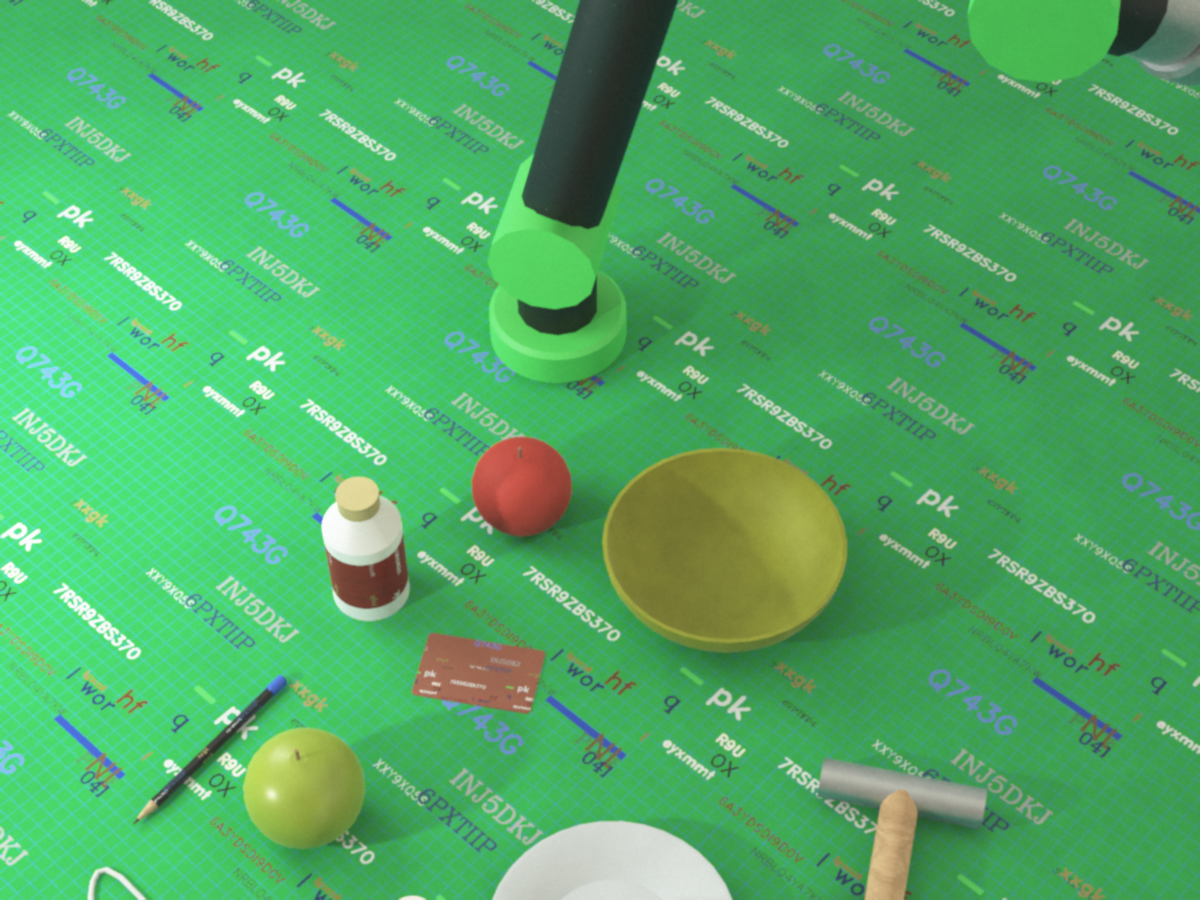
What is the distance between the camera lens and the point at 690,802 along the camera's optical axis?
1442mm

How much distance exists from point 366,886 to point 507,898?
0.319 ft

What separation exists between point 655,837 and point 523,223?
467 millimetres

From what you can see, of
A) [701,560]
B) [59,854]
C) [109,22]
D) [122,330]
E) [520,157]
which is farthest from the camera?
[109,22]

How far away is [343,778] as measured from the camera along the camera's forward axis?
4.543 ft

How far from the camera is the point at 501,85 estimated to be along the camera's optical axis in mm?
1918

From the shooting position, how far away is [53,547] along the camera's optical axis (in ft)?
5.202

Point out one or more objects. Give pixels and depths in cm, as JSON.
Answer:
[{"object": "card", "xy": [479, 673], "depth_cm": 151.0}, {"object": "bowl", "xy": [724, 549], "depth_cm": 157.5}]

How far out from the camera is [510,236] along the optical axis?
5.183ft

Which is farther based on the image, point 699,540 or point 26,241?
point 26,241

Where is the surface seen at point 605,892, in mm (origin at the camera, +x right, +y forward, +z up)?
(4, 1395, -290)

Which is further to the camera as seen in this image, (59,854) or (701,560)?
(701,560)

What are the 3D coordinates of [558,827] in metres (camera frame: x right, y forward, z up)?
(-0.028, 1.431, -0.254)

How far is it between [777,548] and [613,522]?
0.417 ft

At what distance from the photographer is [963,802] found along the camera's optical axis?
141.2 centimetres

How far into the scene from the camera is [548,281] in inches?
63.29

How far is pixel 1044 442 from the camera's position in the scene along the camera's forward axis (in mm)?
1644

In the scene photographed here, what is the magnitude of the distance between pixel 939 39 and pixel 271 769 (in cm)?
97.4
